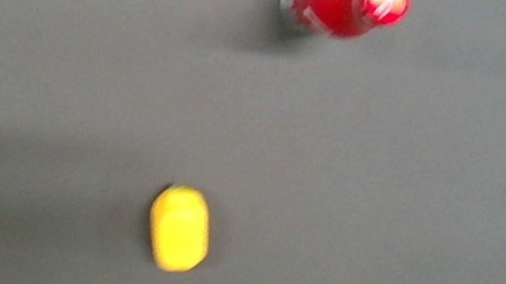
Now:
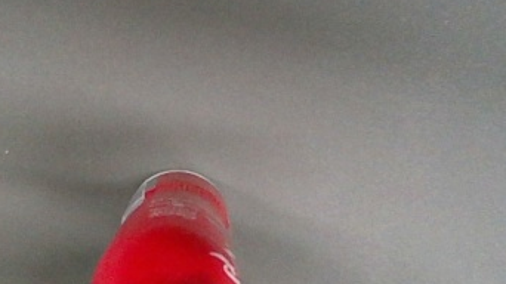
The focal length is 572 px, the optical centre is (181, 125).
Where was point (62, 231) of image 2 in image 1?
[231, 24]
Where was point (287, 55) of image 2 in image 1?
out of view
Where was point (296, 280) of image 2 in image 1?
[363, 41]
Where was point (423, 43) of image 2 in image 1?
out of view
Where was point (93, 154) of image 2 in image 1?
out of view
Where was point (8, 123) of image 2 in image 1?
out of view
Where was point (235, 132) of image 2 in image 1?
out of view
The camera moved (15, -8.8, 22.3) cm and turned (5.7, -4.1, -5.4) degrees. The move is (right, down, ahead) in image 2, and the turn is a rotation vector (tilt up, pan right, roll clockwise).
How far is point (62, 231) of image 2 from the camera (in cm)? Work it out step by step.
In image 1: (231, 24)
Lens distortion: small
Without the rotation = (231, 24) rotated by (-5.7, 4.1, 5.4) degrees = (278, 88)
Shift in x = 278 - 62 = 216 px
Pixels from centre = 278 - 181 = 97 px
Depth = (focal length * move right - pixels from centre * move ahead) / shift = (572 * 15 - 97 * 22.3) / 216 = (8580 - 2163.1) / 216 = 6416.9 / 216 = 29.7 cm
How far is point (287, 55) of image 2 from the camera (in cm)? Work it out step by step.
In image 1: out of view, so can't triangulate
Depth ~ 28.3 cm
